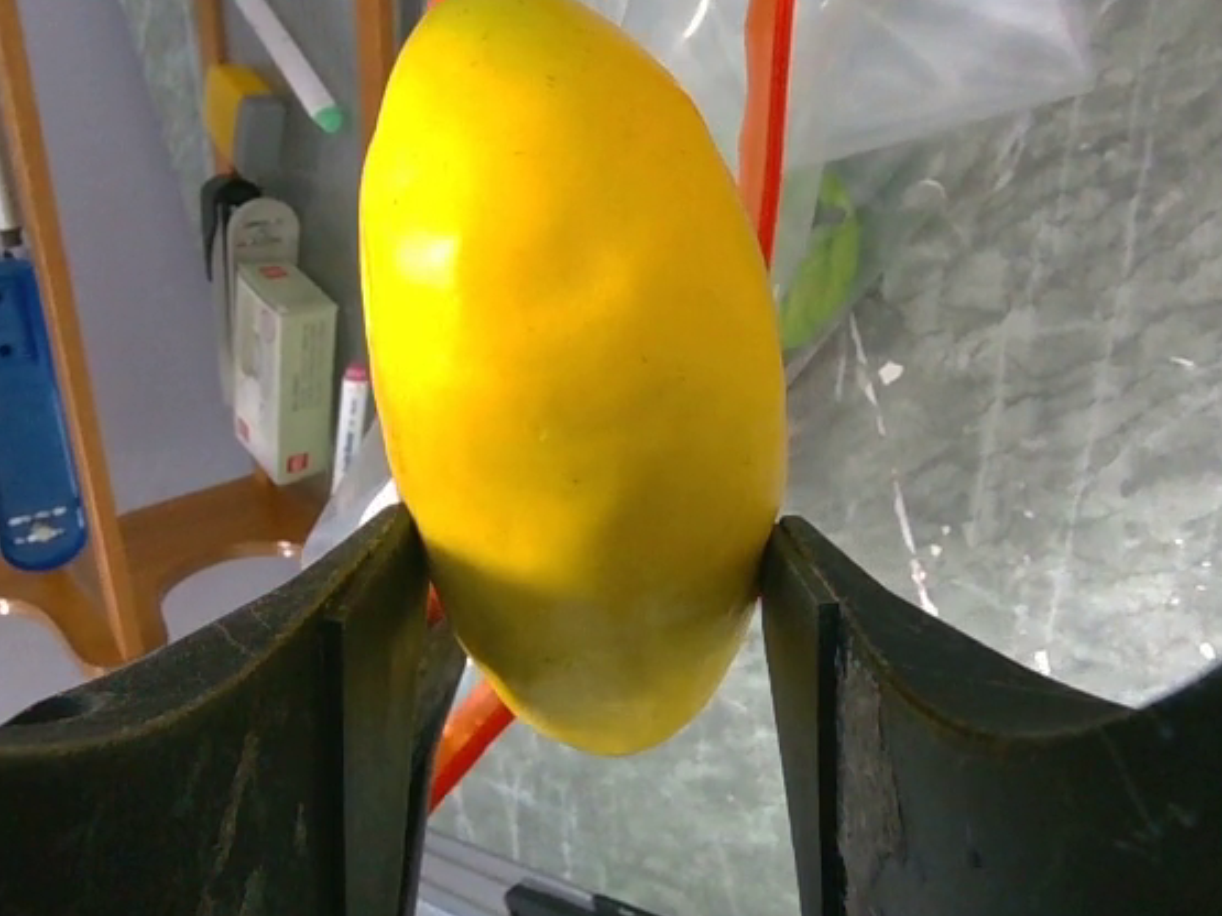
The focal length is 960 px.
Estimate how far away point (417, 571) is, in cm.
13.2
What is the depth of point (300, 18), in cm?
48.8
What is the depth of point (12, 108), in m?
0.360
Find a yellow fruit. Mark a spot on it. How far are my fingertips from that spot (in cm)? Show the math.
Where the fingertips would meet: pixel (601, 541), depth ≈ 14.9 cm
Yellow fruit: pixel (564, 287), depth ≈ 9.9 cm
Ahead = object depth - fingertip depth = 9.9 - 14.9 = -5.0 cm
Right of the fingertips ≈ -0.2 cm
Down from the fingertips ≈ -3.3 cm
Distance = √(ahead² + right² + down²) = √((-5.0)² + (-0.2)² + (-3.3)²) = 6.0 cm
